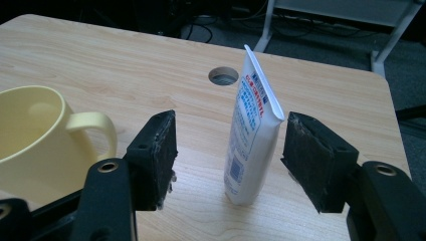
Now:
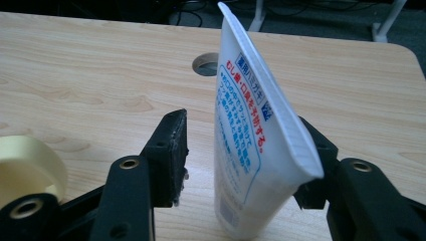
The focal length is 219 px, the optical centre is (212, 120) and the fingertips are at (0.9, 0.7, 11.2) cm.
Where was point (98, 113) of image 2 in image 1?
[132, 107]
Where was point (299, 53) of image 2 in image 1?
[296, 73]
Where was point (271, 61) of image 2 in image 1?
[273, 78]
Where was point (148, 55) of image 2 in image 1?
[172, 64]
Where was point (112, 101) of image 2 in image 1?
[142, 99]
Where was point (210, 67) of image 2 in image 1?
[222, 78]
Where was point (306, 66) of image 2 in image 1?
[300, 84]
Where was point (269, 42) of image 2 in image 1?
[272, 62]
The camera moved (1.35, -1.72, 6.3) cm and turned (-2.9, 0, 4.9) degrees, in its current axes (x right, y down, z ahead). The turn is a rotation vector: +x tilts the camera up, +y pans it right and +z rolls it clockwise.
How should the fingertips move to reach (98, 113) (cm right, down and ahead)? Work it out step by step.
Match in image 1: (132, 107)
Lens distortion: small
Corrected for the turn = (132, 107) rotated by (2.9, 0, -4.9) degrees = (130, 103)
Parallax in x = 130 − 98 = 32 px
Pixels from centre = 130 − 212 = -82 px
Depth = (focal length × move right − pixels from centre × move ahead) ÷ parallax = (219 × 1.35 − (-82) × 6.3) ÷ 32 = (295.65 − (-516.6)) ÷ 32 = 812.25 ÷ 32 = 25.4 cm
Right of the camera = (x − centre x) × depth ÷ focal length = (98 − 212) × 25.4 ÷ 219 = -13.2 cm
Down from the camera = (y − centre y) × depth ÷ focal length = (113 − 120) × 25.4 ÷ 219 = -0.8 cm
From the fingertips = (right, down, depth) − fingertips = (-13.2, -0.8, 25.4) − (0.9, 0.7, 11.2) = (-14.1, -1.5, 14.2) cm
If I closed now, would that point be between the fingertips? no
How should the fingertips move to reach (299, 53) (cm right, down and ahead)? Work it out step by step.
Match in image 1: (296, 73)
Lens distortion: small
Corrected for the turn = (296, 73) rotated by (2.9, 0, -4.9) degrees = (292, 54)
Parallax in x = 292 − 299 = -7 px, too small to triangulate
Estimated depth ≈ 29.0 cm
Right of the camera = (x − centre x) × depth ÷ focal length = (299 − 212) × 29.0 ÷ 219 = 11.5 cm
Down from the camera = (y − centre y) × depth ÷ focal length = (53 − 120) × 29.0 ÷ 219 = -8.9 cm
From the fingertips = (right, down, depth) − fingertips = (11.5, -8.9, 29.0) − (0.9, 0.7, 11.2) = (10.6, -9.6, 17.8) cm
If I closed now, would that point be between the fingertips? no
